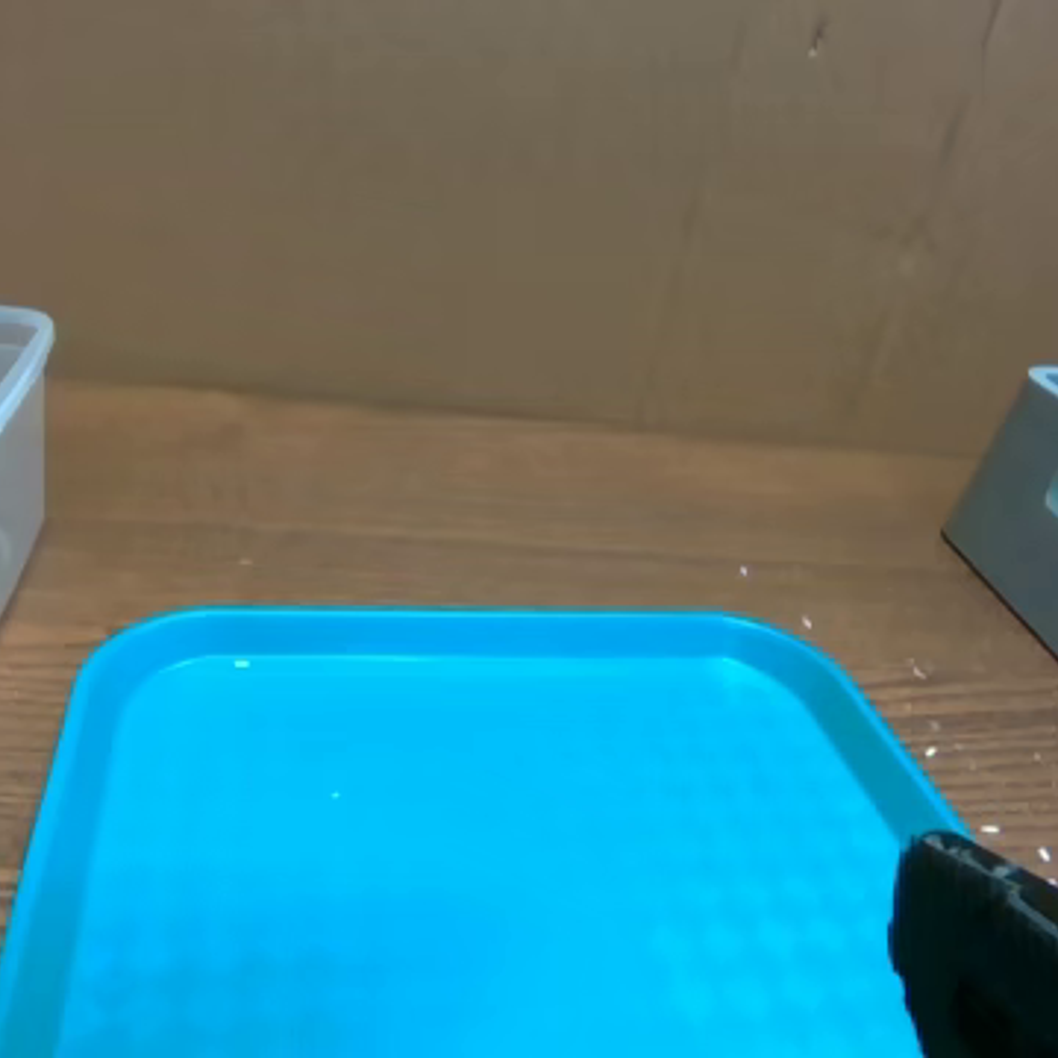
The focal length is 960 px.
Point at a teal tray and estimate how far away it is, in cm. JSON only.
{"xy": [462, 833], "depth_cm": 31.5}
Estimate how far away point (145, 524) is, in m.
0.460
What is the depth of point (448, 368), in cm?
60.7
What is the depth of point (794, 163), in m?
0.557
